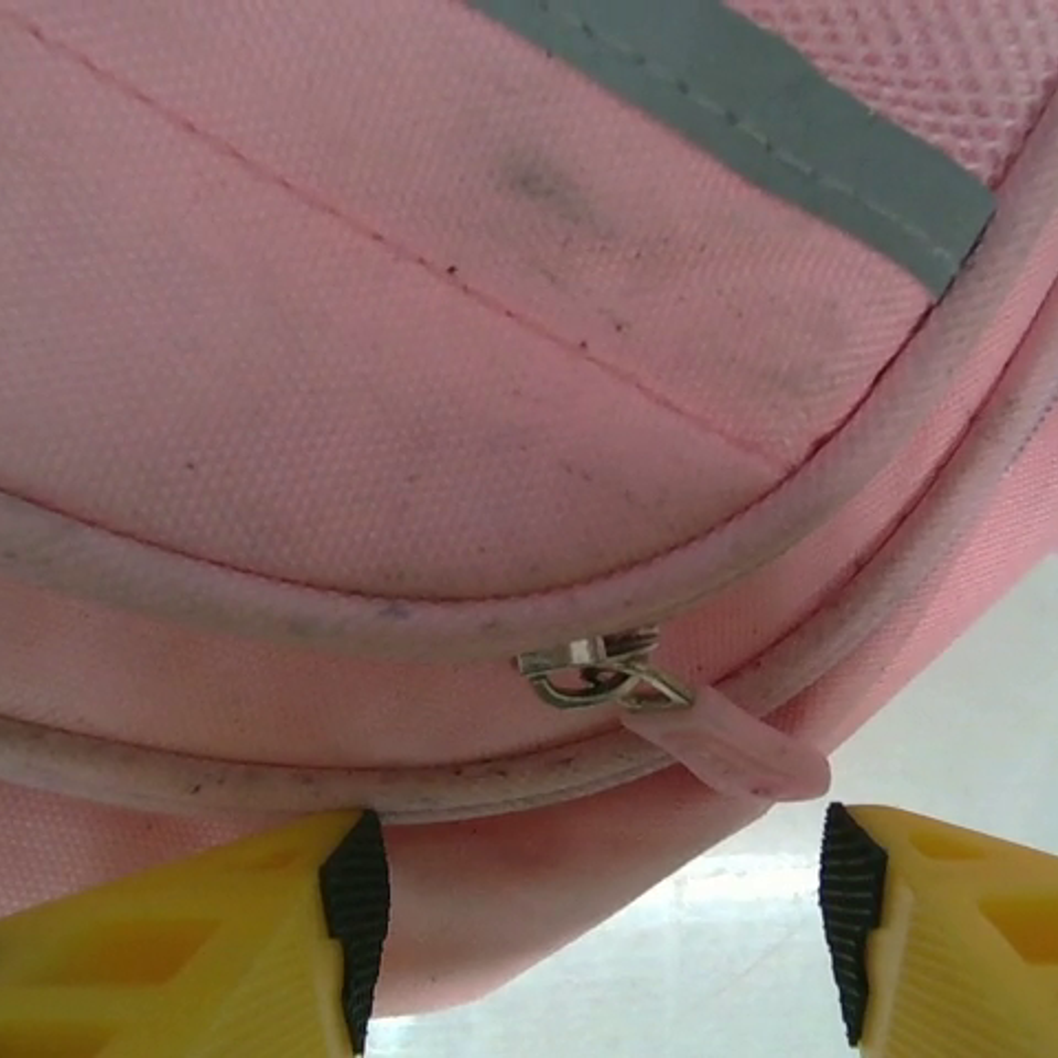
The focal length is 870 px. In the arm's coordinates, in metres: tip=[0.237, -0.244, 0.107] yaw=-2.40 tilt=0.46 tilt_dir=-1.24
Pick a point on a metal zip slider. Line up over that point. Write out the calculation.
Metal zip slider: at (596, 671)
Spot straight below the gripper: (589, 817)
Offset right in the image ≈ -0.002 m
Offset up in the image ≈ 0.021 m
Image right, in the arm's axes = (cos(yaw), sin(yaw)) = (cos(-2.40), sin(-2.40)) = (-0.737, -0.675)
Image up, in the arm's axes = (-sin(yaw), cos(yaw)) = (0.675, -0.737)
Move = offset right * image right + offset up * image up = -0.002 * (-0.737, -0.675) + 0.021 * (0.675, -0.737) = (0.016, -0.014) m
New position = tip + move = (0.237, -0.244) + (0.016, -0.014) = (0.253, -0.258) m
Distance to move = sqrt(0.016^2 + (-0.014)^2) = 0.021 m
Already lined up (within 0.02 m)? 0.021 >= 0.02, so no
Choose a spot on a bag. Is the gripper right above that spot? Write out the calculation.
Bag: at (437, 331)
Spot straight below the gripper: (589, 817)
Offset right in the image ≈ -0.017 m
Offset up in the image ≈ 0.052 m
Image right, in the arm's axes = (cos(yaw), sin(yaw)) = (cos(-2.40), sin(-2.40)) = (-0.737, -0.675)
Image up, in the arm's axes = (-sin(yaw), cos(yaw)) = (0.675, -0.737)
Move = offset right * image right + offset up * image up = -0.017 * (-0.737, -0.675) + 0.052 * (0.675, -0.737) = (0.048, -0.027) m
New position = tip + move = (0.237, -0.244) + (0.048, -0.027) = (0.285, -0.271) m
Distance to move = sqrt(0.048^2 + (-0.027)^2) = 0.055 m
Lined up (within 0.02 m)? 0.055 >= 0.02, so no
